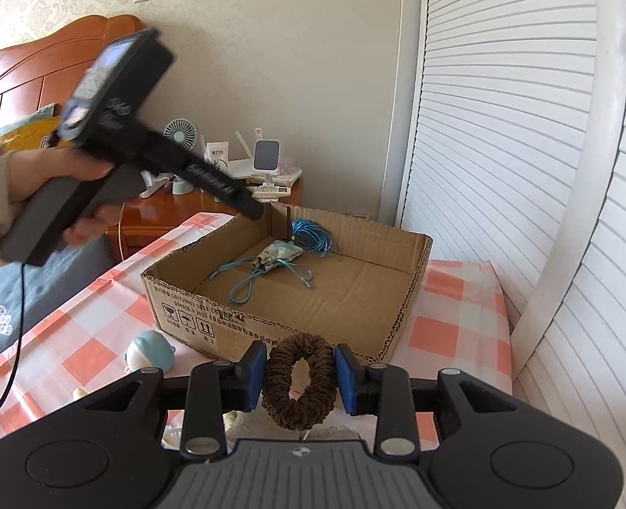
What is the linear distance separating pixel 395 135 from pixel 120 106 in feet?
3.150

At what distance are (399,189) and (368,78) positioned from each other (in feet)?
1.259

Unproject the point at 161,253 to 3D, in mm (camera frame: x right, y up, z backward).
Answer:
(-241, 4, -491)

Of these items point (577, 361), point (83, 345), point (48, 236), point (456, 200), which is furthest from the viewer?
point (456, 200)

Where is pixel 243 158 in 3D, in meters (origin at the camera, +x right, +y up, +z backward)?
(-0.224, 0.315, -1.031)

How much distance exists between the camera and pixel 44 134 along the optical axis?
21.74 inches

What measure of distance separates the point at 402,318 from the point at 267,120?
88.8cm

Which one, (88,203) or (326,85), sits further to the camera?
(326,85)

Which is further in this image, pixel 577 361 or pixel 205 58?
pixel 205 58

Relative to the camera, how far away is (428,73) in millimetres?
791

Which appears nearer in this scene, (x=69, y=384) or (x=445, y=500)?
(x=445, y=500)

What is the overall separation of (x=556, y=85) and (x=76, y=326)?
70.2 centimetres

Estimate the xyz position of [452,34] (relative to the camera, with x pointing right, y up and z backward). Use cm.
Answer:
(33.0, 52.2, -60.1)

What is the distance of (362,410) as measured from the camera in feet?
0.303

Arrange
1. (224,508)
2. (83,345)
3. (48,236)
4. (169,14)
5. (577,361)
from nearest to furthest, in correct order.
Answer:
(224,508) < (48,236) < (577,361) < (83,345) < (169,14)

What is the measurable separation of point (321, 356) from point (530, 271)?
410mm

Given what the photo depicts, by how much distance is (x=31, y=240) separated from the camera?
15.9 cm

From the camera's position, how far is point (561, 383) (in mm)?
263

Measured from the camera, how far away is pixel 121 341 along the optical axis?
1.079ft

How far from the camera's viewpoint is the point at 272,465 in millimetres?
49

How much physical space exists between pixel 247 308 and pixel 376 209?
0.862 metres

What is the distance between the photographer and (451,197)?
0.693 meters

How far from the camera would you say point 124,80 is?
0.149m
